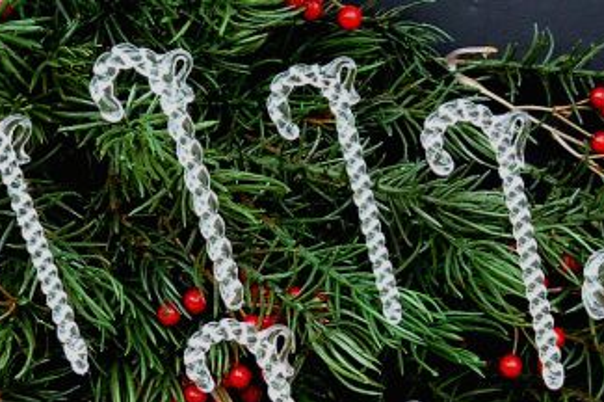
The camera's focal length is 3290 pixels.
1. how far away is the glass candy cane ornament at pixel x=517, y=207 from the camera in this shot
Report lengths in metres. Leave out the unit.
1.17
2. What's the real length of the glass candy cane ornament at pixel x=517, y=207, longest dimension, in metres? Leave out the unit.
0.11
